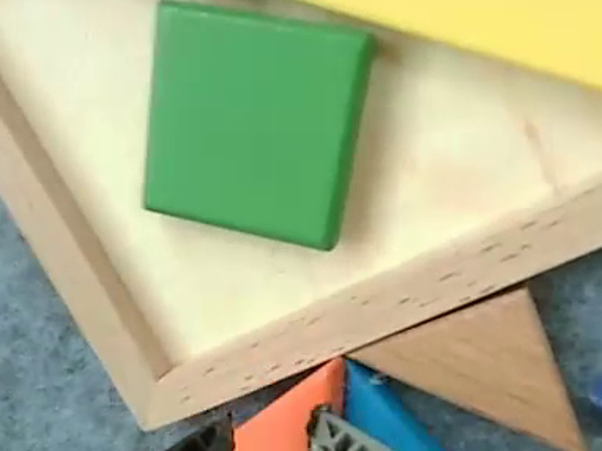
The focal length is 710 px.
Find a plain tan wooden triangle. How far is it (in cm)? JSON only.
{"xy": [483, 366], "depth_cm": 12.4}
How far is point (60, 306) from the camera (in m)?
0.151
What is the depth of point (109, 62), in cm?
12.8
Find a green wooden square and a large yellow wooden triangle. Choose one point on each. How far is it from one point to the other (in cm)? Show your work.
Green wooden square: at (259, 122), depth ~ 11.7 cm
Large yellow wooden triangle: at (483, 13), depth ~ 10.3 cm
Gap across the image ~ 3.5 cm
Depth gap = 11.7 - 10.3 = 1.4 cm
Distance = sqrt(gap across the image**2 + depth gap**2) = sqrt(3.5**2 + 1.4**2) = 3.8 cm
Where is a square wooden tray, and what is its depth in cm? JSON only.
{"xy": [21, 178], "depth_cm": 13.4}
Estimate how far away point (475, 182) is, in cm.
11.6
